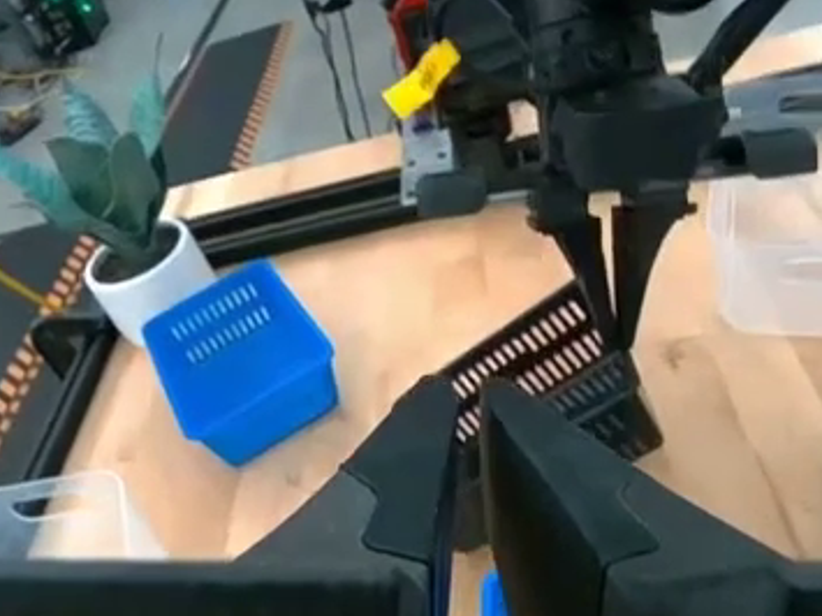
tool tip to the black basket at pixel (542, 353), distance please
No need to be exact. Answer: 31 cm
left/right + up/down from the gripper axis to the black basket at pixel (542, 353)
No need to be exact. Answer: 7 cm right, then 12 cm down
